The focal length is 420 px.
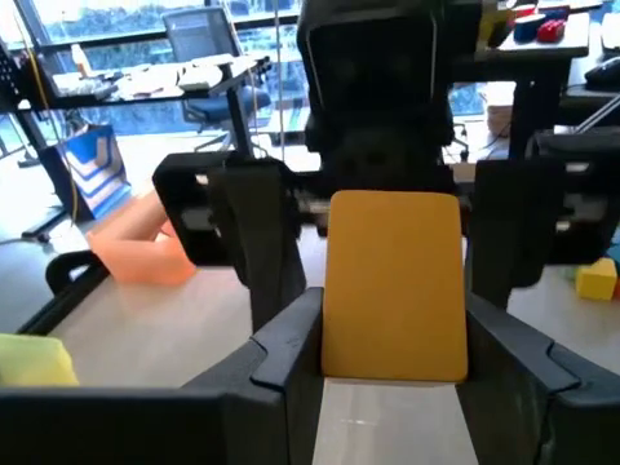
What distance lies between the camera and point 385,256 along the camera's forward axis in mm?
90

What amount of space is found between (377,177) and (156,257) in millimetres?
392

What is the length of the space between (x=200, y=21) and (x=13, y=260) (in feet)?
6.379

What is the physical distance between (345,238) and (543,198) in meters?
0.084

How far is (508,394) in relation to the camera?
0.218 feet

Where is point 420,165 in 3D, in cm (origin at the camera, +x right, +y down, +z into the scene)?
(4.4, -2.6, 16.5)

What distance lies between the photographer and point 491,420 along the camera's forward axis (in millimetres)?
73

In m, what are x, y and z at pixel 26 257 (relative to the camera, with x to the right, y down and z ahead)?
(-1.569, 0.141, 2.398)

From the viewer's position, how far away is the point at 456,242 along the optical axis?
9.0 cm

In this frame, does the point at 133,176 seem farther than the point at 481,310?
Yes

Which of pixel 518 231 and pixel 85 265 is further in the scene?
pixel 85 265

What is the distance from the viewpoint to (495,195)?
0.137 m

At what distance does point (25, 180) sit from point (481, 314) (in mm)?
4084

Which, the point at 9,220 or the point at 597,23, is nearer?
the point at 597,23

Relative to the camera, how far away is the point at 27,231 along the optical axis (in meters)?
2.585

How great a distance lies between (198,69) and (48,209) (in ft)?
5.252

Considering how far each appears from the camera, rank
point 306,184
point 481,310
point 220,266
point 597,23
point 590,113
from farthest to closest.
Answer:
point 597,23
point 590,113
point 220,266
point 306,184
point 481,310

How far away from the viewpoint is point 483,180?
138 millimetres

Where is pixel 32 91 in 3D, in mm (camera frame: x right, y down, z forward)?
(-1242, -636, 1947)

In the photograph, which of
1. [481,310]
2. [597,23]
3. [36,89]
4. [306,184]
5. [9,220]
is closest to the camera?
[481,310]

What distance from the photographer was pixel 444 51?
144mm

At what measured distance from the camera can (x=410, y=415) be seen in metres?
0.325

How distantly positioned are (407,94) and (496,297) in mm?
81
